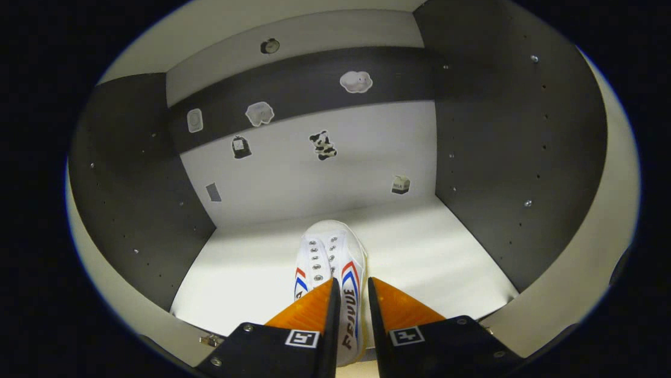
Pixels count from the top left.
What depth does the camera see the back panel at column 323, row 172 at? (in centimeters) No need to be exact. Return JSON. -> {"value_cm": 32}
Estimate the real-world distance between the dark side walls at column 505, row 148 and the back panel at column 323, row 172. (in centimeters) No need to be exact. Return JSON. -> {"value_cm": 26}
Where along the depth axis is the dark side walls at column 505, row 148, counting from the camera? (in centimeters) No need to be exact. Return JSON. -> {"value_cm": 13}
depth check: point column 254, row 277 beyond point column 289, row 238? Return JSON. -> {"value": false}
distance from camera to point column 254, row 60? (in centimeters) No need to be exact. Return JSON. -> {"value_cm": 22}
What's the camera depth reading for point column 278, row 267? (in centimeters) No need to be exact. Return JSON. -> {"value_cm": 25}
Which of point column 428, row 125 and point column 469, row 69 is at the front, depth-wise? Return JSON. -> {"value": "point column 469, row 69"}
